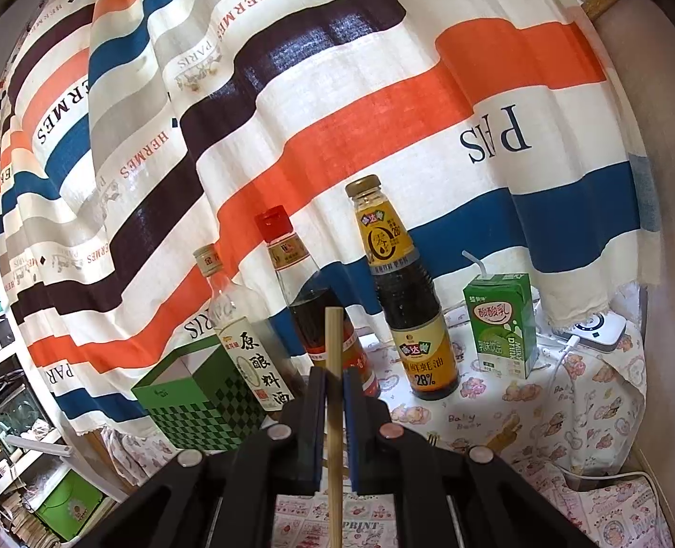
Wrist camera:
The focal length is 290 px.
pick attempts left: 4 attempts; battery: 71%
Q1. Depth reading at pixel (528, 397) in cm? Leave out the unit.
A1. 24.7

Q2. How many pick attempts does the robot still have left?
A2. 4 attempts

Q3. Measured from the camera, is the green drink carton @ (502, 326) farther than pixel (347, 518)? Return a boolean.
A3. false

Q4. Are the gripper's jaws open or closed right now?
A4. Closed around a wooden stick

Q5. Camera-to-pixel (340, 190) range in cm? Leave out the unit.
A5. 27.5

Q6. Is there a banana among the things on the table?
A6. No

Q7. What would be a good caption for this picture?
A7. A gripper holds a thin wooden stick in front of bottles and a drink carton beside a striped curtain.

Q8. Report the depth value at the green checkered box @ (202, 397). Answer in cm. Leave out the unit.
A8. 30.5

